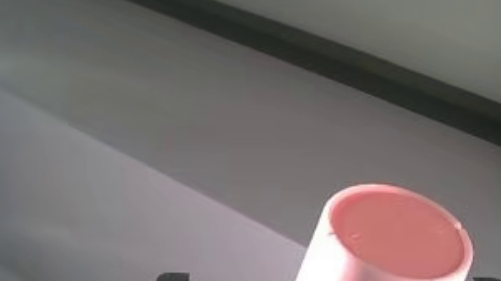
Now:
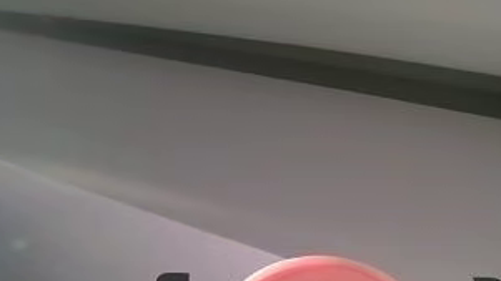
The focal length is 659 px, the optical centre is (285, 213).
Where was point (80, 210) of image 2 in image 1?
[50, 139]
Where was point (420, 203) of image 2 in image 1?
hidden
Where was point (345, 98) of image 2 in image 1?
[323, 84]
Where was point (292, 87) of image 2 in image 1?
[274, 63]
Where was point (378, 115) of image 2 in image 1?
[352, 105]
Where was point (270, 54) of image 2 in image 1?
[257, 27]
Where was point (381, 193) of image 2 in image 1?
[347, 177]
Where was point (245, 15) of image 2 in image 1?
out of view
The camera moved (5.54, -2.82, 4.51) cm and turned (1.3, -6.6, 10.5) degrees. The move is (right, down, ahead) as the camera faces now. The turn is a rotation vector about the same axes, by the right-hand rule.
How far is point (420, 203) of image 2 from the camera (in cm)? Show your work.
In image 1: hidden, so can't triangulate
Depth by eye: about 82.8 cm
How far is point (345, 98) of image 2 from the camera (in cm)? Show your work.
In image 1: (323, 84)
Lens distortion: small
Without the rotation = (323, 84) rotated by (-1.3, 6.6, -10.5) degrees = (376, 86)
Parallax in x = 376 - 345 = 31 px
Pixels from centre = 376 - 285 = 91 px
Depth = (focal length * move right - pixels from centre * move ahead) / parallax = (659 * 5.54 - 91 * 4.51) / 31 = (3650.86 - 410.41) / 31 = 3240.45 / 31 = 104.5 cm
